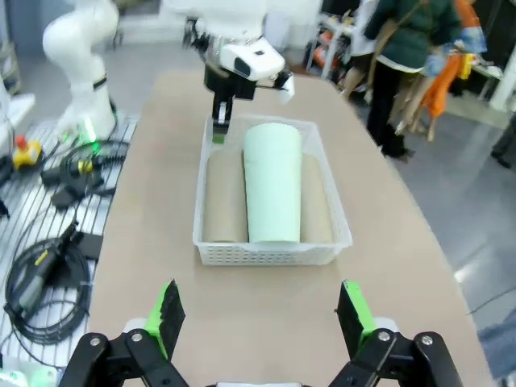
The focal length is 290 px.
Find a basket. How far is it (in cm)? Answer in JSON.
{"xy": [278, 253], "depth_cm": 38.4}
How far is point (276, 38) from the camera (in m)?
3.41
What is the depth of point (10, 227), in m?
0.54
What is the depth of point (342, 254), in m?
0.46
